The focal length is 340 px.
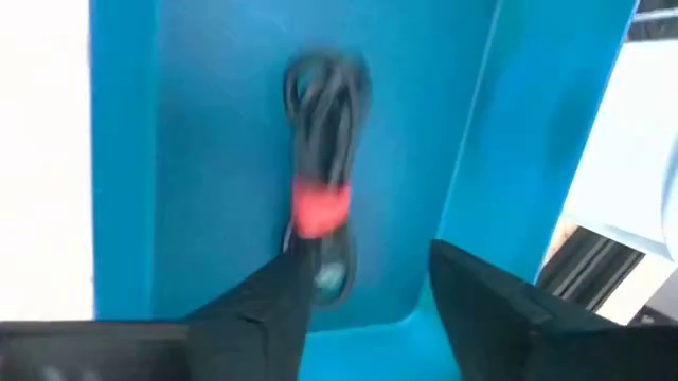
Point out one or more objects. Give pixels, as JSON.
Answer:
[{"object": "red band", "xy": [321, 210]}]

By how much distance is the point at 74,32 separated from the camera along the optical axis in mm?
126

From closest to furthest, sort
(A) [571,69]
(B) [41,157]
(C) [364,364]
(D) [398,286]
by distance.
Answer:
(B) [41,157] → (A) [571,69] → (C) [364,364] → (D) [398,286]

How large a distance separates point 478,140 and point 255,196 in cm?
13.0

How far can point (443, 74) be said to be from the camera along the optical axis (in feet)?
0.62

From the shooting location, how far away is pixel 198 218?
16.2cm

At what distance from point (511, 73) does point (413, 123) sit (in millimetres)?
57

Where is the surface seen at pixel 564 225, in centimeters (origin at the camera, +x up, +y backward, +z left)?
(-2.7, -27.5, -18.0)

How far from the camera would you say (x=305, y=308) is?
9.2cm

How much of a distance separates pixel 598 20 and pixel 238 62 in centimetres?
15.6

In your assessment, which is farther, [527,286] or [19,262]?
[19,262]

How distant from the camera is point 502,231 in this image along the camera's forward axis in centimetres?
18.3

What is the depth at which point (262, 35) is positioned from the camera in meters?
0.15

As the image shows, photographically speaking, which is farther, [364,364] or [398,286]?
[398,286]

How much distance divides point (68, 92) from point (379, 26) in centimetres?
13.6

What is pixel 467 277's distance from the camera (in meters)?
0.08

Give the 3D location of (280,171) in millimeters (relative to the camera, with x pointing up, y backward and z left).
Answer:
(10, -172, 30)

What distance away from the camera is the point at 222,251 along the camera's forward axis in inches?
6.76
